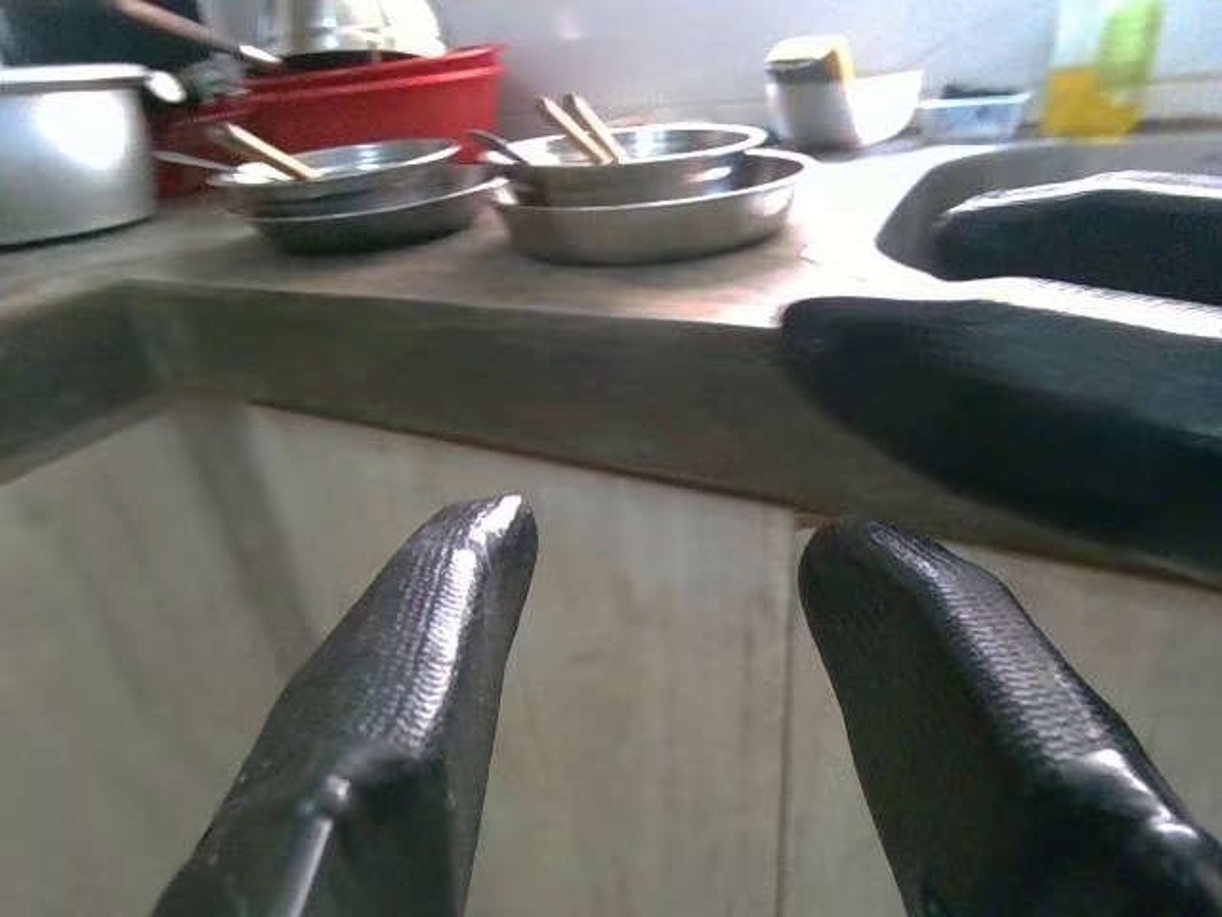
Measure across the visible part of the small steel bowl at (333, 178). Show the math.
Physical size ≈ 13.5 cm
Endpoints: (225, 191), (447, 165)
Apparent size = √((447 - 225)² + (191 - 165)²) = 224 px
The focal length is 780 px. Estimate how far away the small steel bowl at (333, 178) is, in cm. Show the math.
Distance = focal length × physical size / apparent size = 780 × 13.5 / 224 = 47.0 cm
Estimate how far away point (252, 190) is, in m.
0.461
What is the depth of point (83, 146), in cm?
60.5
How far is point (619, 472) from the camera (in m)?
0.385
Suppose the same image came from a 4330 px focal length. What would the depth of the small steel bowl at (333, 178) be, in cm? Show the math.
Distance = focal length × physical size / apparent size = 4330 × 13.5 / 224 = 261.0 cm
